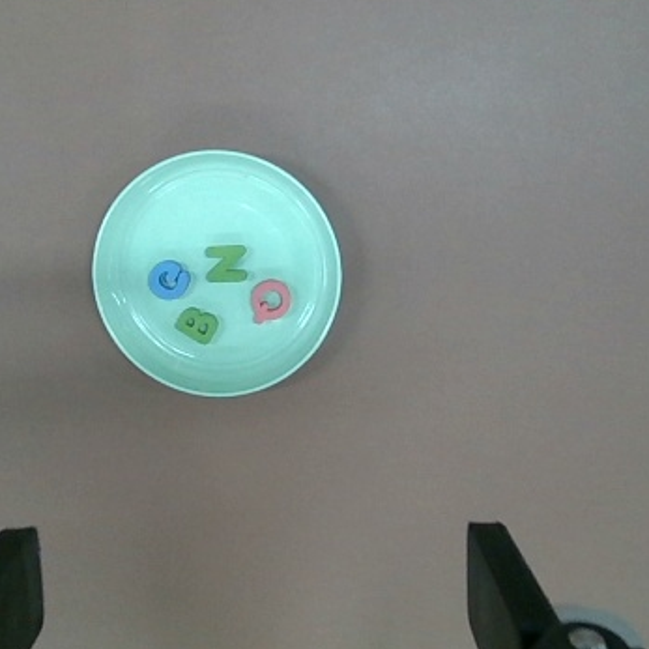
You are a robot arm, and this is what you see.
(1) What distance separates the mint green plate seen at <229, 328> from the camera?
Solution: 604 mm from the camera.
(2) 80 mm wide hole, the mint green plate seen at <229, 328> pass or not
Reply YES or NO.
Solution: NO
